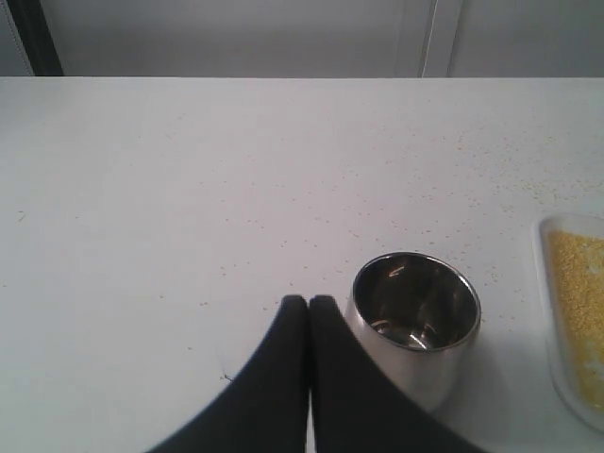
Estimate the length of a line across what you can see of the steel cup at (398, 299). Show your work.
Real size ≈ 6.9 cm
Opposite edges: (364, 265), (460, 361)
Size in the image = √((460 − 364)² + (361 − 265)²) = 136 px
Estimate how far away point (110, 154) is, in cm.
48.6
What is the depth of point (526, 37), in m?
0.97
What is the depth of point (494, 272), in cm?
35.9
